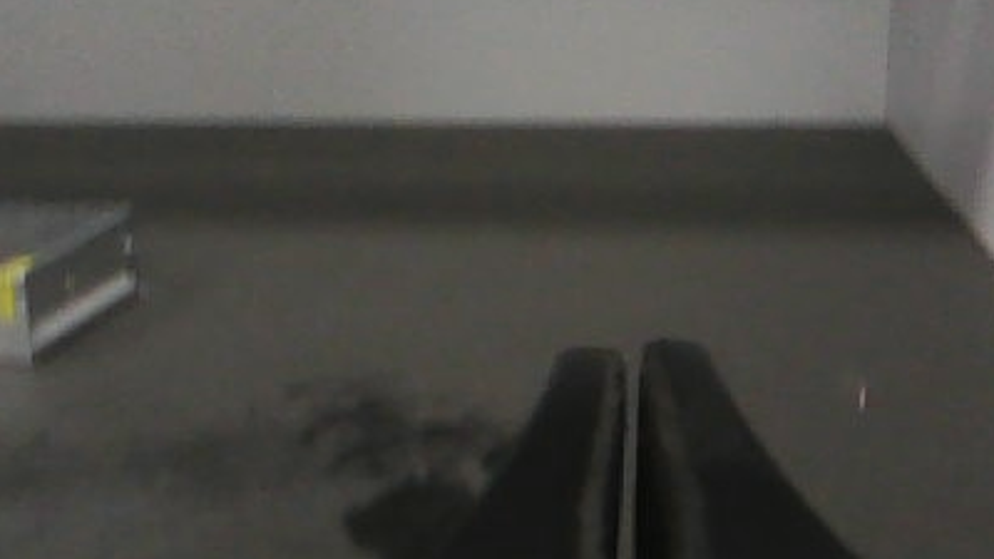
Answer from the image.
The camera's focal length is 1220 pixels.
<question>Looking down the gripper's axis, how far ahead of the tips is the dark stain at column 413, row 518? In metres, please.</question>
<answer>about 0.23 metres</answer>
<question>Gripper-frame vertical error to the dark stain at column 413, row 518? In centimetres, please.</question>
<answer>19 centimetres down</answer>
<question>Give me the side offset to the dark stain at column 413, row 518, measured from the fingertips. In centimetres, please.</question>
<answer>7 centimetres to the left</answer>
